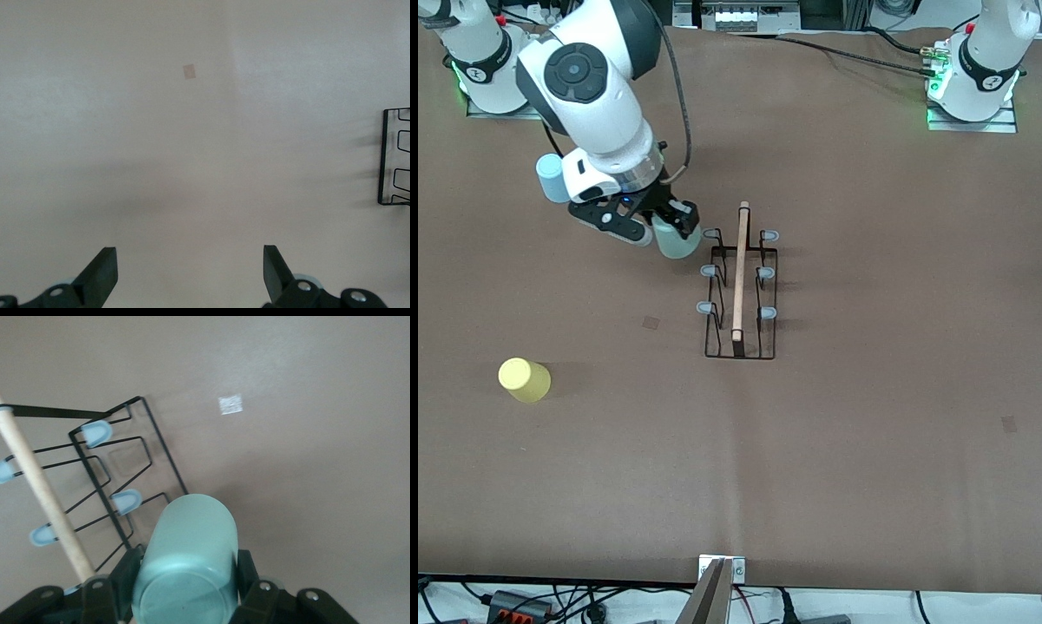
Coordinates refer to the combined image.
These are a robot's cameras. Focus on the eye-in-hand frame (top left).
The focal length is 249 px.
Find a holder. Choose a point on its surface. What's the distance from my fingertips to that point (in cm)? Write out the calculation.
Where the fingertips would meet: at (191, 250), depth ≈ 16.4 cm
Holder: at (391, 157), depth ≈ 57.5 cm
Ahead = object depth − fingertip depth = 57.5 − 16.4 = 41.1 cm
Right of the fingertips ≈ 44.0 cm
Down from the fingertips ≈ -6.2 cm
Distance = √(ahead² + right² + down²) = √(41.1² + 44.0² + (-6.2)²) = 60.5 cm
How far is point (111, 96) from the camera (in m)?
0.558
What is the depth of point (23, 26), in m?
0.534
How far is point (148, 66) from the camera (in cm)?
54.6
